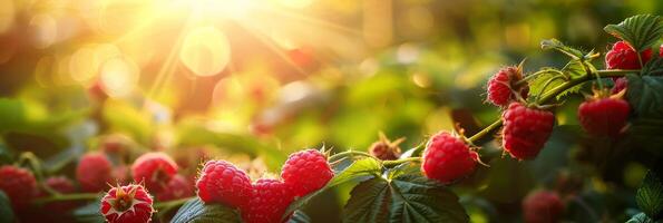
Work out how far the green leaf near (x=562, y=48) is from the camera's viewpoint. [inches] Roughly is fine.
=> 19 inches
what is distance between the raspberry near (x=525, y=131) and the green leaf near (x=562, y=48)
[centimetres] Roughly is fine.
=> 4 centimetres
